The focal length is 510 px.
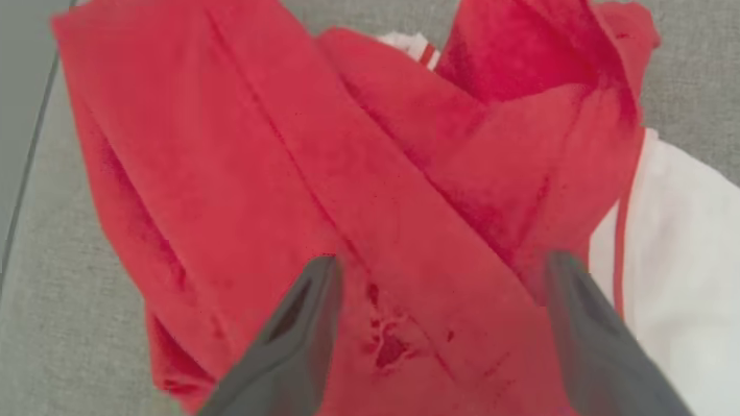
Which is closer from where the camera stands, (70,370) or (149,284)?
(149,284)

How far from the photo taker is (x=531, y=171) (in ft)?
0.43

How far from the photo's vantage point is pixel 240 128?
145mm

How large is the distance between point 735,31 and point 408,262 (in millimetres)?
167

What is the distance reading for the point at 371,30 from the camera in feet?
0.67

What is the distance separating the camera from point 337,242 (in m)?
0.13

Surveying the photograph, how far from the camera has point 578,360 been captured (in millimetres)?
76

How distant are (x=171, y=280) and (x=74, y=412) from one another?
0.09 m

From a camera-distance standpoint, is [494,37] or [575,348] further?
[494,37]

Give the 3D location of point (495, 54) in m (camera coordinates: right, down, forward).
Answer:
(0.037, -0.045, 0.148)

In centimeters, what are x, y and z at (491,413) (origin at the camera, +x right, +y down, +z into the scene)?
(2.7, 4.7, 11.3)

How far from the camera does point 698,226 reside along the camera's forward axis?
0.16m

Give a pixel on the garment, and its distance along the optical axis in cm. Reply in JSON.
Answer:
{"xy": [270, 132], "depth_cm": 14.1}

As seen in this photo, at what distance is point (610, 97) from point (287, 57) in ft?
0.29

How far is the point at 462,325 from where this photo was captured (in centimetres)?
11.5

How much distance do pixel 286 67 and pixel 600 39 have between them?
3.34 inches

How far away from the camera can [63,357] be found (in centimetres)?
20.7

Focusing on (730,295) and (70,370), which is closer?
(730,295)
